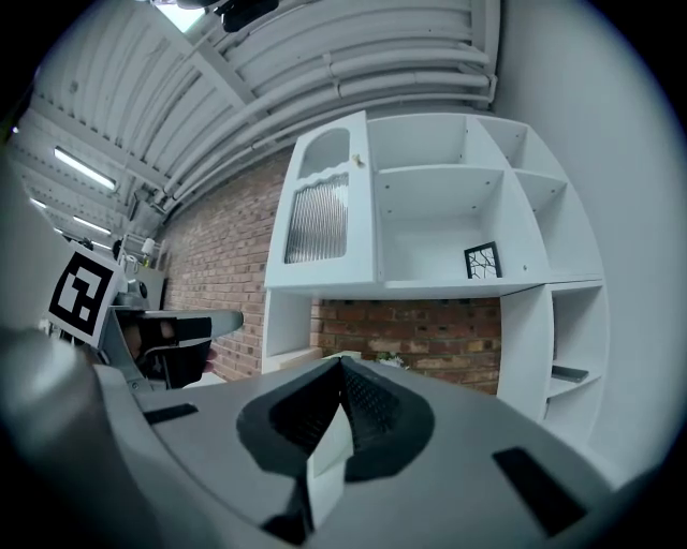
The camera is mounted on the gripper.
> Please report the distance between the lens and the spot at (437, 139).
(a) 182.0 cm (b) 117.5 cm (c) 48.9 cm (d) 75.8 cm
c
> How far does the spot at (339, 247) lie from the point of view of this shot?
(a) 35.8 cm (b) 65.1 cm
a
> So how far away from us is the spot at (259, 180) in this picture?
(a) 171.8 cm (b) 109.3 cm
b
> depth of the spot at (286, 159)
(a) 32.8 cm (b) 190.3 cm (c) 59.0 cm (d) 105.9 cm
d
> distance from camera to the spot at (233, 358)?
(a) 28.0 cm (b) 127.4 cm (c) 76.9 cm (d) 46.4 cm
c
